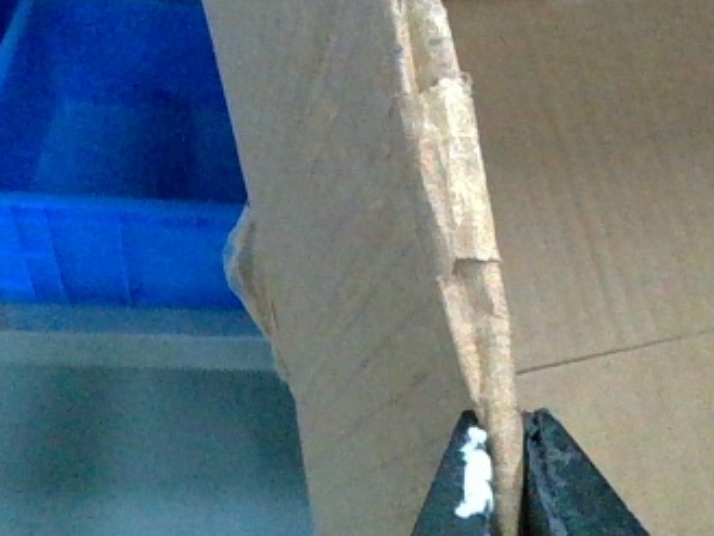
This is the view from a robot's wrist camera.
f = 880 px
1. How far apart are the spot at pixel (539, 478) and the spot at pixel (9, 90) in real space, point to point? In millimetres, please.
Approximately 930 mm.
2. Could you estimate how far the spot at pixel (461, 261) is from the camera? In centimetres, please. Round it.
Maybe 10 cm.
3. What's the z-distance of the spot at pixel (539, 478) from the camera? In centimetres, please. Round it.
The spot at pixel (539, 478) sits about 8 cm away.
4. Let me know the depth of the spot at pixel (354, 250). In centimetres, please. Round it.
Around 14 cm.
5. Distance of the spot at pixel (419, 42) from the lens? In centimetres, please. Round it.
Around 11 cm.
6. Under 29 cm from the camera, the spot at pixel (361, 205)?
yes
